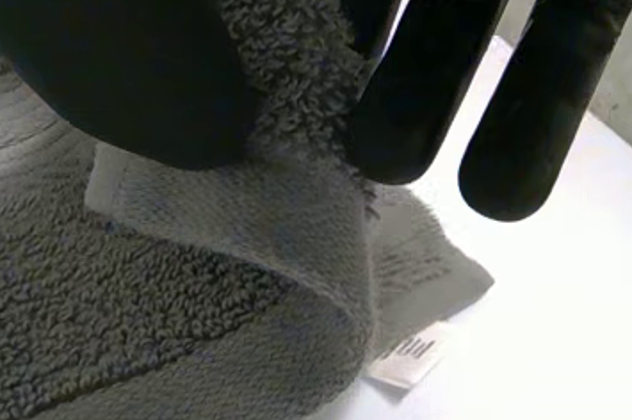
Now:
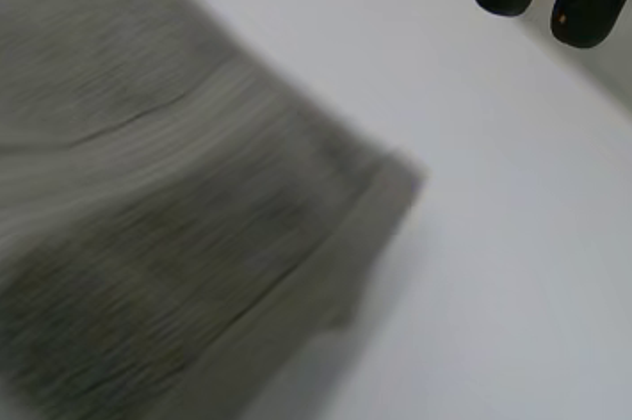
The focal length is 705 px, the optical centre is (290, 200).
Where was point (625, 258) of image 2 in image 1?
out of view
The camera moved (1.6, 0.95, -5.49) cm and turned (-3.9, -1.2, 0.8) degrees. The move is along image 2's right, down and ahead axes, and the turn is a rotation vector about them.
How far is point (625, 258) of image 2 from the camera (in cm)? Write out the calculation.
Match in image 1: out of view, so can't triangulate
Estimated depth ≈ 43.7 cm
